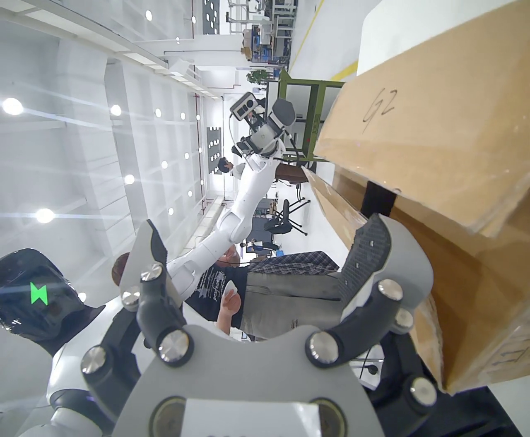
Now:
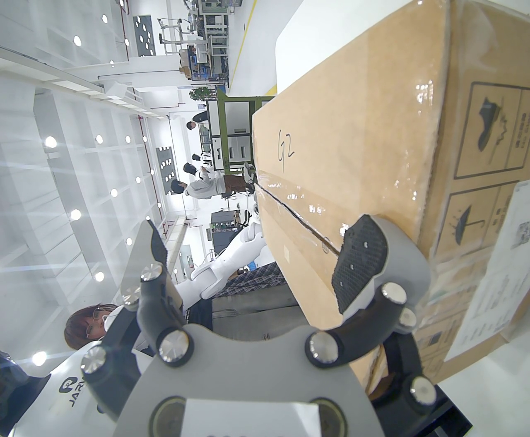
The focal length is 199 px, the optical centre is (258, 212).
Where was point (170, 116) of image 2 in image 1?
[224, 97]
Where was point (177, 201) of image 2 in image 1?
[219, 181]
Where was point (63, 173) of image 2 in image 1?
[123, 140]
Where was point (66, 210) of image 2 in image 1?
[122, 174]
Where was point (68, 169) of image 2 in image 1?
[128, 137]
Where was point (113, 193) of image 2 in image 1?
[163, 165]
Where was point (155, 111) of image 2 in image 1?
[211, 91]
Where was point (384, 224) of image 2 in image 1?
moved
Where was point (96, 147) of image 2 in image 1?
[154, 120]
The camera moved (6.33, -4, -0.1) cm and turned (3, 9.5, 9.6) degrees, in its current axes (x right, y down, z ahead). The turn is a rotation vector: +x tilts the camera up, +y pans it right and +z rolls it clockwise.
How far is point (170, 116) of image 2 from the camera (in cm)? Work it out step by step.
Same point in image 1: (224, 97)
Lens distortion: small
Without the rotation = (224, 97) rotated by (-3, -9.5, -9.6) degrees = (172, 115)
Shift in x = 172 - 170 = 2 px, too small to triangulate
Estimated depth: about 566.6 cm
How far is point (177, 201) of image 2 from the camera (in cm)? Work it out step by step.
Same point in image 1: (219, 181)
Lens distortion: small
Without the rotation = (219, 181) rotated by (-3, -9.5, -9.6) degrees = (180, 200)
Shift in x = 180 - 177 = 3 px, too small to triangulate
Estimated depth: about 601.8 cm
